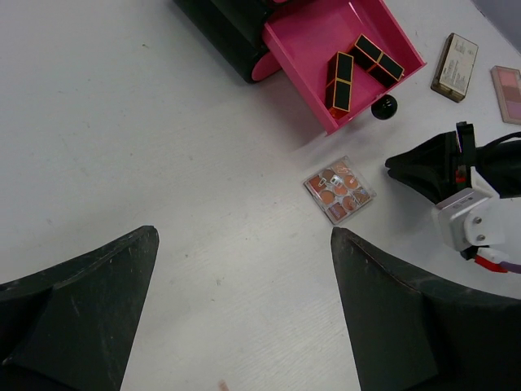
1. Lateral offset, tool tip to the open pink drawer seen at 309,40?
Right: 7.1 cm
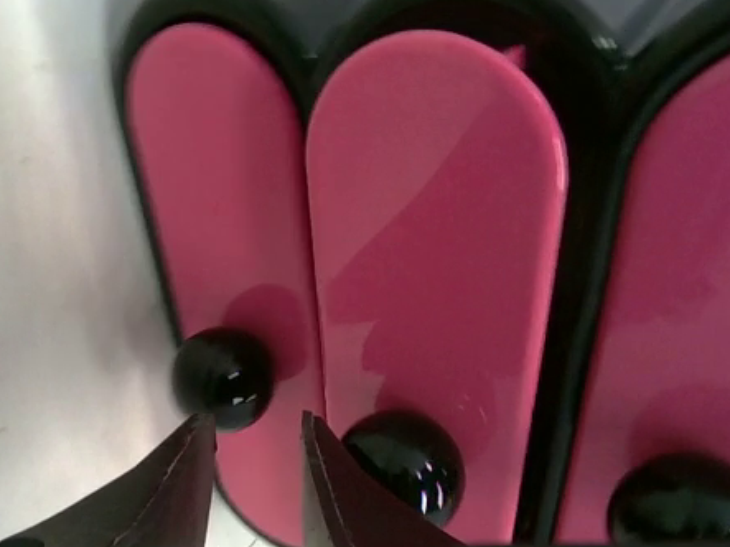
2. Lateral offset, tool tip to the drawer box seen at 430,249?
Right: 3.7 cm
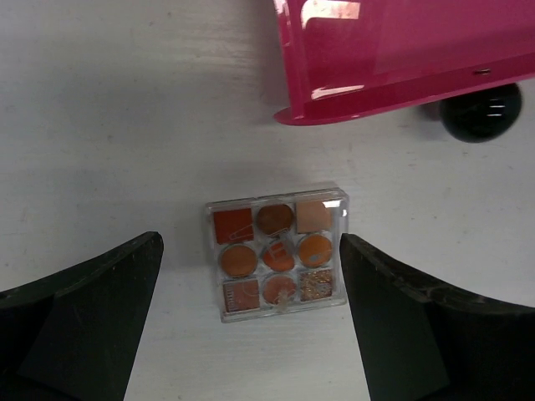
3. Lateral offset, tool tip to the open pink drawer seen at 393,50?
Right: 6.5 cm
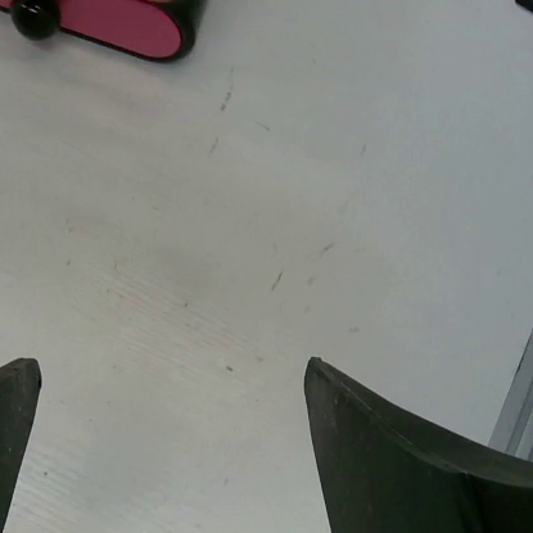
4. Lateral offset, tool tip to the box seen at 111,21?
Left: 4.7 cm
